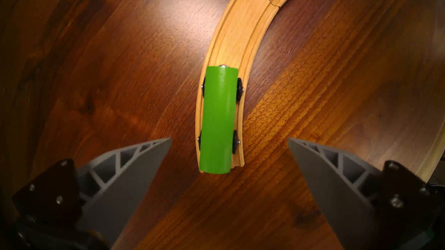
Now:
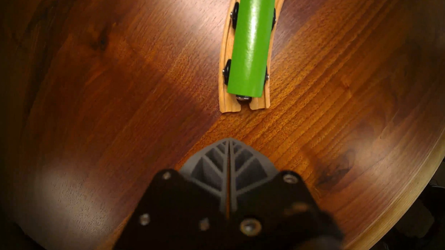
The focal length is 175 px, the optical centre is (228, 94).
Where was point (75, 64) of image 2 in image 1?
[67, 126]
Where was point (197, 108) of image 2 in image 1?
[179, 167]
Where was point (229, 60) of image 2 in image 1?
[200, 132]
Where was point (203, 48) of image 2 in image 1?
[181, 112]
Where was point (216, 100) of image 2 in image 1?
[195, 159]
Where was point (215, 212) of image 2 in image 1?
on the gripper
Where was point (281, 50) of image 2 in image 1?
[253, 110]
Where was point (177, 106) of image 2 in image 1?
[161, 165]
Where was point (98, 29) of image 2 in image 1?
[83, 95]
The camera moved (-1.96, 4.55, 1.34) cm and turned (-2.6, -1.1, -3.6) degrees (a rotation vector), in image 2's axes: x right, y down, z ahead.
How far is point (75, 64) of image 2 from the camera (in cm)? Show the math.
Same point in image 1: (67, 126)
Lens distortion: too large to triangulate
Depth ≈ 15.0 cm
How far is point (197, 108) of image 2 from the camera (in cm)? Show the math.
Same point in image 1: (179, 167)
Lens distortion: small
With the camera's turn undone = (179, 167) rotated by (2.6, 1.1, 3.6) degrees = (179, 154)
Shift in y = 154 - 108 = 46 px
Pixels from centre = 154 - 94 = 60 px
Depth = (focal length × move down - pixels from centre × move ahead) / shift = (175 × 4.55 - 60 × 1.34) / 46 = (796.25 - 80.4) / 46 = 715.85 / 46 = 15.6 cm
